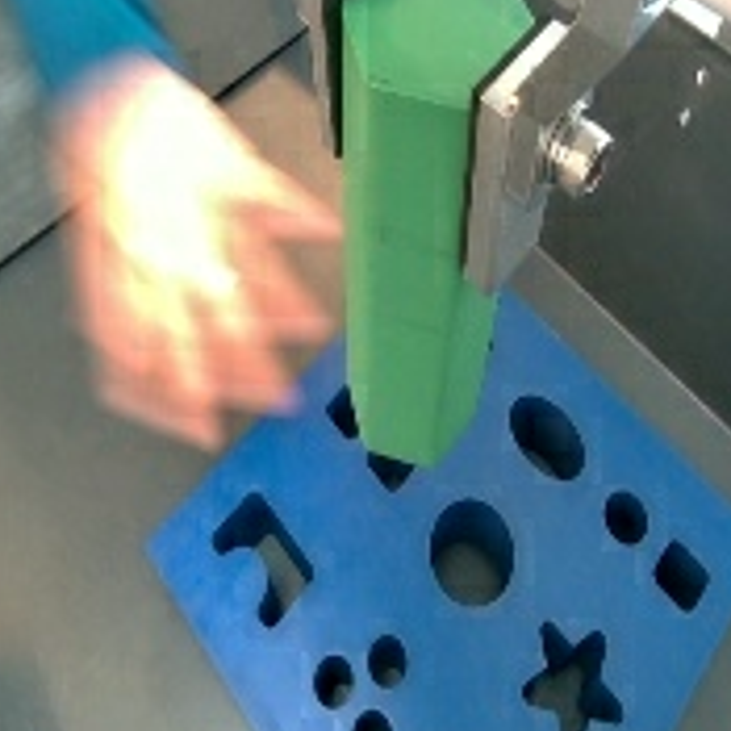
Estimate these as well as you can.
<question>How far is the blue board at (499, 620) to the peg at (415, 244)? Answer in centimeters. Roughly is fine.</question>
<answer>22 cm</answer>
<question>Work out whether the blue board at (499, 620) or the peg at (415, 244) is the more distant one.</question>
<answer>the blue board</answer>
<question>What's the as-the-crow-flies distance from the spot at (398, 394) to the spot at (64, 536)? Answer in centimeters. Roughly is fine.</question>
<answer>31 cm</answer>
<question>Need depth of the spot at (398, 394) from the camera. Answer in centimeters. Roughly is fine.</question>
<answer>17 cm</answer>
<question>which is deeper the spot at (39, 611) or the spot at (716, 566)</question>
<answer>the spot at (39, 611)</answer>
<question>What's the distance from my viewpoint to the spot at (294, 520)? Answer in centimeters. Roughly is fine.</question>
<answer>34 cm</answer>
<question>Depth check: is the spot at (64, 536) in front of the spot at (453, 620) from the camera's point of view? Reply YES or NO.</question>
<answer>NO</answer>
